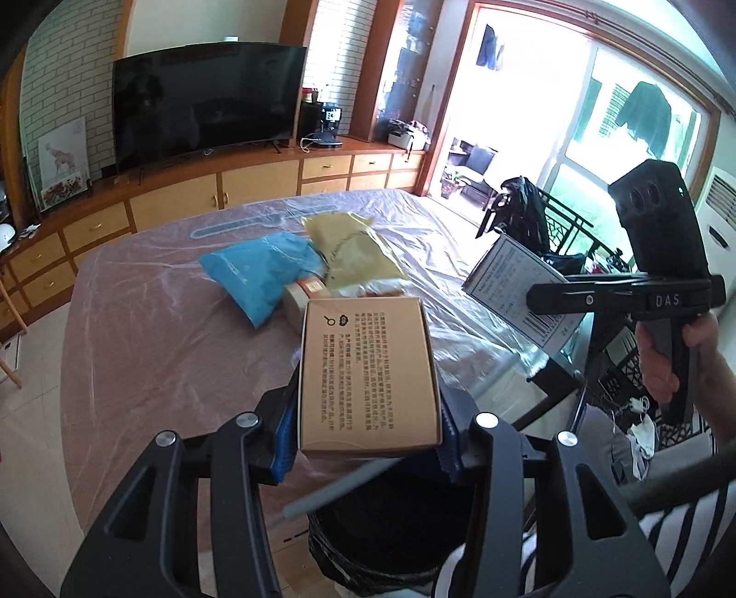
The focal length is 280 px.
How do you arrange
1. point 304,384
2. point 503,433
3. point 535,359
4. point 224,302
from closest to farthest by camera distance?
point 503,433, point 304,384, point 224,302, point 535,359

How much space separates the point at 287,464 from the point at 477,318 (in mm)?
336

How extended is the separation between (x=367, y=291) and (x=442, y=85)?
2.72 meters

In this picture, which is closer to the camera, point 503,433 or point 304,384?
point 503,433

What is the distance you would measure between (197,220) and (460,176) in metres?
3.03

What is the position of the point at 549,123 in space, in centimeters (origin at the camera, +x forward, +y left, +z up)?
(178.2, -167.0, 161.7)

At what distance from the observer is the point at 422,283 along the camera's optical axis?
0.39 m

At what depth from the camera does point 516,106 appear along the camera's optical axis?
1974mm

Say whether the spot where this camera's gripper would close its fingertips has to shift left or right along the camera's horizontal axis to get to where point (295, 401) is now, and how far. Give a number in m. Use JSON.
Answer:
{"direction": "left", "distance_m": 0.024}

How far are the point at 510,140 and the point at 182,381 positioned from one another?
3151 mm

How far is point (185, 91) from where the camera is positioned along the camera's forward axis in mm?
1015

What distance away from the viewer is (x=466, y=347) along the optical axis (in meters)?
0.31

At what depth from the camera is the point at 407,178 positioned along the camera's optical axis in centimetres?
257.2

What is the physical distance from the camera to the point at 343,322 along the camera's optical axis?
0.10 m

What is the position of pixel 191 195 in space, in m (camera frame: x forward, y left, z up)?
(1.327, 1.002, 0.609)

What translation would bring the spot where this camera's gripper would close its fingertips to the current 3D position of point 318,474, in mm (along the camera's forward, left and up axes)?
(57, 37, -101)

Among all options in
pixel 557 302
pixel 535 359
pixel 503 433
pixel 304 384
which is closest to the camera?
pixel 503 433

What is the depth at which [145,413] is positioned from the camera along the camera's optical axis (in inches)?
7.13

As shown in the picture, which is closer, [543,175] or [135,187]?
[135,187]

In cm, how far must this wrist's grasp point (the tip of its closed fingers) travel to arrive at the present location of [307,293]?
15.9

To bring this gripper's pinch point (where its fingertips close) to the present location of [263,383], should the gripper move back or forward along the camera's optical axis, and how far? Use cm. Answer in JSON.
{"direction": "forward", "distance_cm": 10.6}

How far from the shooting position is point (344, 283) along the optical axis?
308mm

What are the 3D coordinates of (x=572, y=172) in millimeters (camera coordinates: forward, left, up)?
(1669, -1690, 1049)

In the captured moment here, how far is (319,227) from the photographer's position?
0.33m

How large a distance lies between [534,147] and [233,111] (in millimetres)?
2461

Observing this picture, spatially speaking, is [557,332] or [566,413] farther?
[566,413]

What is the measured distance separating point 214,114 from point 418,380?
6.157ft
